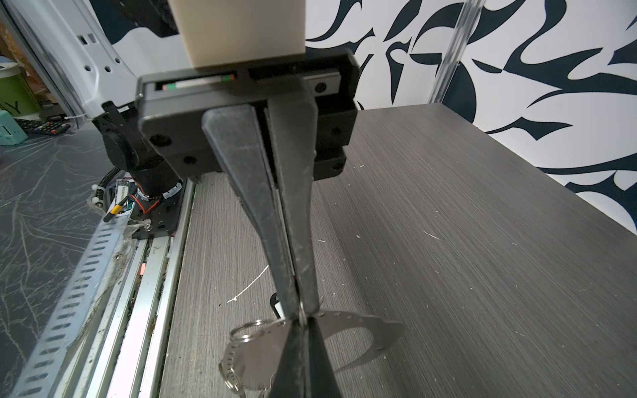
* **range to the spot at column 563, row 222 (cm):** 37.8
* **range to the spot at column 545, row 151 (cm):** 47.7
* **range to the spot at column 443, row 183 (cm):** 44.3
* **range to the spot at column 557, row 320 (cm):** 26.7
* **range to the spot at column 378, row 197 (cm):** 41.1
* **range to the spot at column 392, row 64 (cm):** 66.5
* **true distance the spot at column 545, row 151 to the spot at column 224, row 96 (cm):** 67.4
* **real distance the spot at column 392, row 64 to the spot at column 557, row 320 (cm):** 65.3
